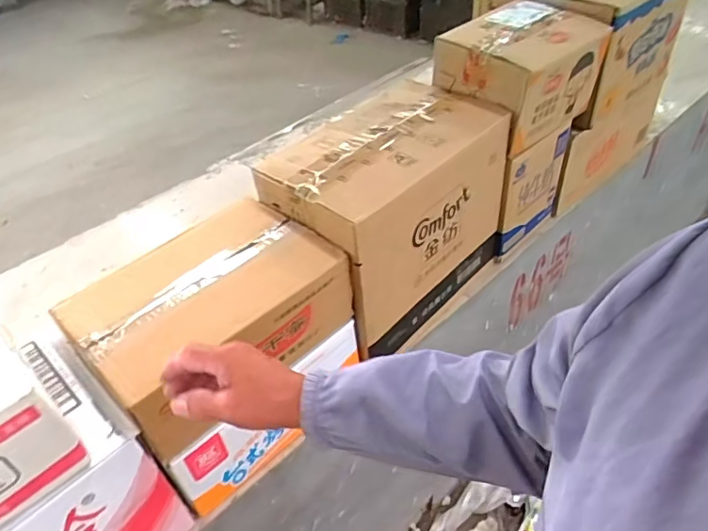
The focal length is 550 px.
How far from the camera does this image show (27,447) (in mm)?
523

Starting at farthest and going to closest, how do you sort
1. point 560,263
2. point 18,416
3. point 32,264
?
point 560,263 → point 32,264 → point 18,416

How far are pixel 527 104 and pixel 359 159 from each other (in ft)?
0.99

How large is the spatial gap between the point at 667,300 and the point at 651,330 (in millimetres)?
17

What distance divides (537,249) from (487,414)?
2.547 ft

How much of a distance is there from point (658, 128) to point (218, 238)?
1160 millimetres

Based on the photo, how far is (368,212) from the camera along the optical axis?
71.2cm

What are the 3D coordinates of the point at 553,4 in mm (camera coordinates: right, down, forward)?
(343, -451, 940)

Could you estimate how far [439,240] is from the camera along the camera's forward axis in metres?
0.88

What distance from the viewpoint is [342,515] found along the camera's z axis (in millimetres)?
1089

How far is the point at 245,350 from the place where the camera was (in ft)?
1.70

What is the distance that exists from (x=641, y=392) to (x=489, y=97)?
2.242 feet

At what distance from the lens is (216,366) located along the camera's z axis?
1.634 ft

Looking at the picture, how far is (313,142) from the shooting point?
0.84 m

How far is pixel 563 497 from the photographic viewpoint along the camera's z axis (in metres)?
0.33

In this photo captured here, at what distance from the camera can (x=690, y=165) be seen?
1.77 meters

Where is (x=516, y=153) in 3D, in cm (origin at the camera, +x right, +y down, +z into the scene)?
(27.7, -19.1, 93.2)

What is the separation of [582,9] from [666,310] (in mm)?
817

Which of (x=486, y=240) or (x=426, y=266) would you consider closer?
(x=426, y=266)

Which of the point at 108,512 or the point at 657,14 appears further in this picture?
the point at 657,14

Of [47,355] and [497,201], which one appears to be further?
[497,201]

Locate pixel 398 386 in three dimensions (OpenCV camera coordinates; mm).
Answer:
(41, 112, 505)

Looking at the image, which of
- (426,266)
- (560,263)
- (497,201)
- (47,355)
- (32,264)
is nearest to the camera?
(47,355)
